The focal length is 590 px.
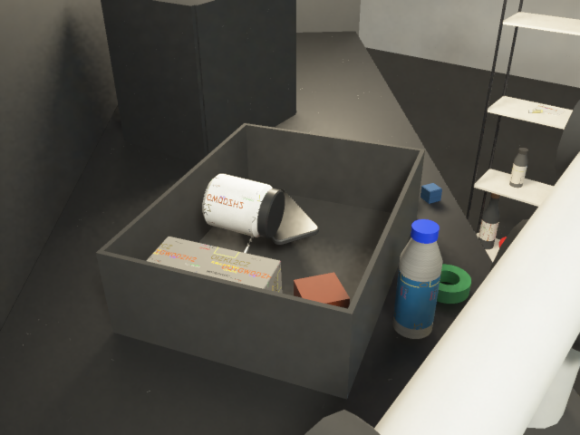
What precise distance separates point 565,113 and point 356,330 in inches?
62.91

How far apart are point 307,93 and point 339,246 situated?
666 millimetres

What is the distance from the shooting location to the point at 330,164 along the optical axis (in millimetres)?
961

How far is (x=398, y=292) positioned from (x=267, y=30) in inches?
26.10

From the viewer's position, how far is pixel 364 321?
658 millimetres

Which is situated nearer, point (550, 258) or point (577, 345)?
point (550, 258)

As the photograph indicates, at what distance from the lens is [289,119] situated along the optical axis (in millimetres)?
1315

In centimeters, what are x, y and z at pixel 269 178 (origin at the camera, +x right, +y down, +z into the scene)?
(-3.5, -6.8, 101.8)

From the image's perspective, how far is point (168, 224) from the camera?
80.0 cm

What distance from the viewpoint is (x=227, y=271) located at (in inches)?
26.93

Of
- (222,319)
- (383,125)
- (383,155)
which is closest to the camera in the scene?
(222,319)

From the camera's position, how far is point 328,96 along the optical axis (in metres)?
1.43

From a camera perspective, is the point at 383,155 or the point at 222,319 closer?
the point at 222,319

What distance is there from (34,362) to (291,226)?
1.223 feet

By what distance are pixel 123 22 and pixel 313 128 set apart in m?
0.43

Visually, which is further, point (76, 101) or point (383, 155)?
point (76, 101)

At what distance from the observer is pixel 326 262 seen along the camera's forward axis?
851 mm

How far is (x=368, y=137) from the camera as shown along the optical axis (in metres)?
1.23

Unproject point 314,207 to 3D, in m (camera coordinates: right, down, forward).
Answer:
(0.040, -0.017, 0.983)

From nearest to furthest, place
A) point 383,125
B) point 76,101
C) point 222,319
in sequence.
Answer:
point 222,319 → point 76,101 → point 383,125

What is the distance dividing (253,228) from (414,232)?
0.762 feet

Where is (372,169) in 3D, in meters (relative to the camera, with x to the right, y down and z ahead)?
(0.130, -0.077, 0.938)

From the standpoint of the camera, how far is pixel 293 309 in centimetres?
60.4
